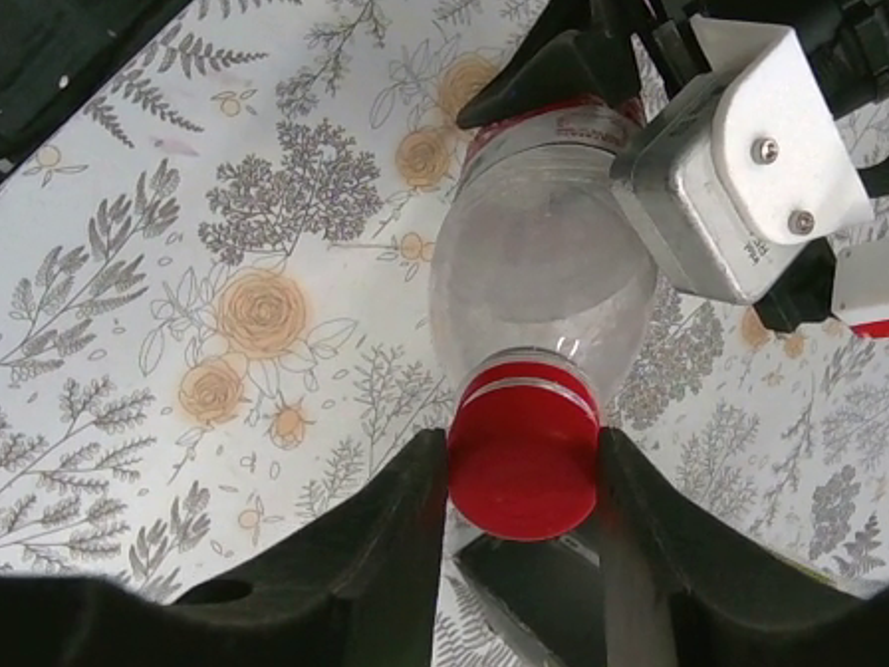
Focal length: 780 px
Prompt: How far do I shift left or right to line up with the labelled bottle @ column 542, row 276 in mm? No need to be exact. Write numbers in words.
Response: Right five millimetres.

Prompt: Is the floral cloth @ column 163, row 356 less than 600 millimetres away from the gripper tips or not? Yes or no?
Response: Yes.

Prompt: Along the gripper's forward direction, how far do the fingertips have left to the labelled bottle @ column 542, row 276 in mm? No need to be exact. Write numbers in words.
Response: Fifty-three millimetres.

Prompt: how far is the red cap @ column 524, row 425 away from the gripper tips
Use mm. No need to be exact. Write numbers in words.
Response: Seven millimetres.

